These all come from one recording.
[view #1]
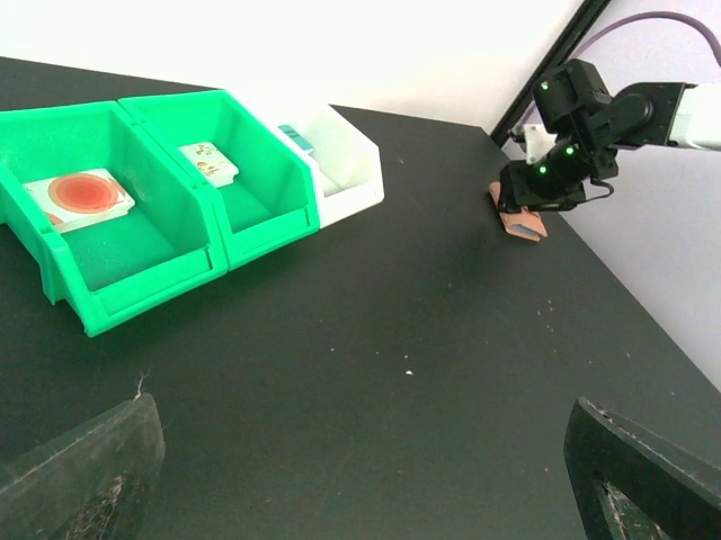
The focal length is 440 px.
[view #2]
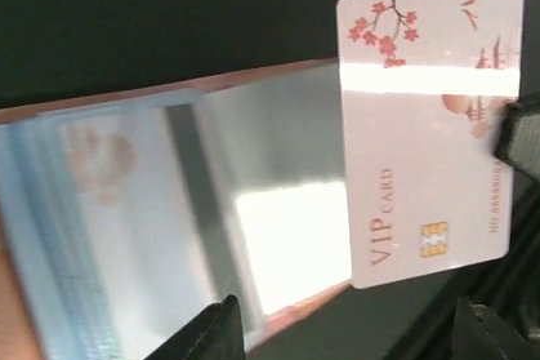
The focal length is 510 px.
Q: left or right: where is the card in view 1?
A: Left.
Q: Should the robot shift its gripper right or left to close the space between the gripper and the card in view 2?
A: Right.
